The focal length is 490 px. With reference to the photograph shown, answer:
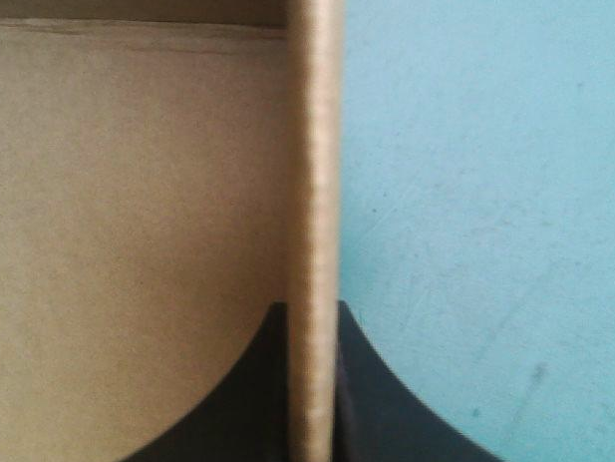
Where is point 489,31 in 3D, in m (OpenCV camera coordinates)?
(0.087, -0.095, 0.234)

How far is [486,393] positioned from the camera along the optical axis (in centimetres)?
25.8

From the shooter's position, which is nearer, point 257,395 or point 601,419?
point 257,395

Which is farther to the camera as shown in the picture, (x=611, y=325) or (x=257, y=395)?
(x=611, y=325)

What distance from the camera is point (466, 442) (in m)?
0.068

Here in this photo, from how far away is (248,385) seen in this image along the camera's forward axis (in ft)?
0.272

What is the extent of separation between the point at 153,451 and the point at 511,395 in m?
0.238

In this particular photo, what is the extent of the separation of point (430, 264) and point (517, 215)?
0.163 ft

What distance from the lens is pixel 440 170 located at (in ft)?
0.797

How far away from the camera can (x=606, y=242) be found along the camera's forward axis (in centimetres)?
25.0

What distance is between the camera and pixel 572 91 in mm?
239

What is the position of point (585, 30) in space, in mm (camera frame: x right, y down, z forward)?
(133, -96, 235)

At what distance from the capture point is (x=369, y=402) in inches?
3.09

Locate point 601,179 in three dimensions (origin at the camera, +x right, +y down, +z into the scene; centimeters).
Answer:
(14.5, -2.6, 24.6)

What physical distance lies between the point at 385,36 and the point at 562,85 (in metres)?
0.089

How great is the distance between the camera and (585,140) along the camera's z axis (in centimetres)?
24.3

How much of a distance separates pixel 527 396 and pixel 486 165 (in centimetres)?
12.0

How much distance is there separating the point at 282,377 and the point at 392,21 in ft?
0.646

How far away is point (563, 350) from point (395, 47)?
17.4cm

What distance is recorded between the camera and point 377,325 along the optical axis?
25.2cm

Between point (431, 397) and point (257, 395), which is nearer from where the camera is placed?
point (257, 395)
